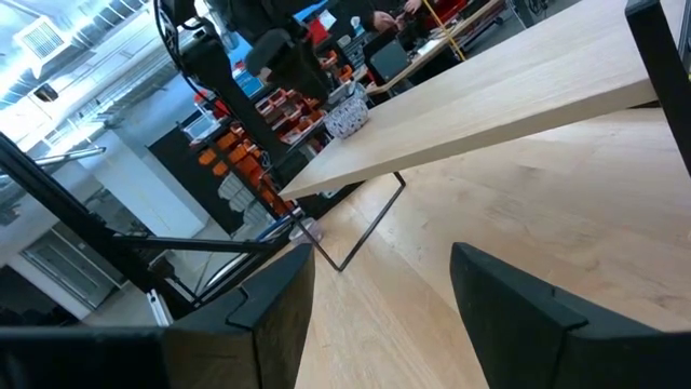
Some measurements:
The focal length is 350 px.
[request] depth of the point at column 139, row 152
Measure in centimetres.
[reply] 423
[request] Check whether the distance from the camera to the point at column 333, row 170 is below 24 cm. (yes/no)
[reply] no
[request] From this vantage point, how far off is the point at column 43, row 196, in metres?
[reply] 0.63
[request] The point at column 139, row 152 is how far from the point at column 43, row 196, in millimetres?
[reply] 4147
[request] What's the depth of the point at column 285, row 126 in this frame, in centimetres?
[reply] 247
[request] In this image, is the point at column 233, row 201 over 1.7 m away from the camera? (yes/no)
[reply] yes
